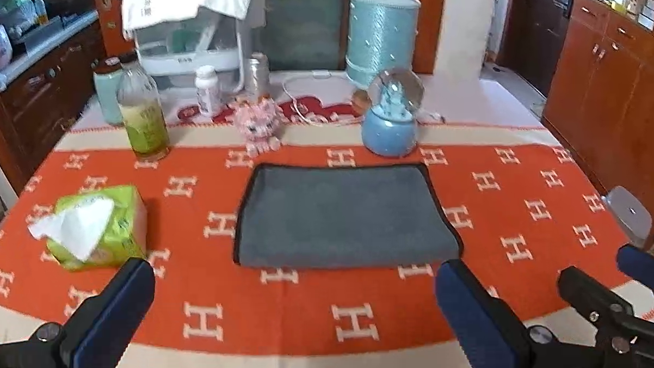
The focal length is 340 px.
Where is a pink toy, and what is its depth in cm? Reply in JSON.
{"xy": [258, 120], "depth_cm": 55.8}
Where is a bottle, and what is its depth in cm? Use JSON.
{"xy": [207, 78], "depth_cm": 64.5}
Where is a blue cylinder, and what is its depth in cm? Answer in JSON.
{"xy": [382, 27], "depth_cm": 55.2}
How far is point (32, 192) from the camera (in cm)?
50.9
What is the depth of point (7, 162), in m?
1.069
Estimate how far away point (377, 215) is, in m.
0.457
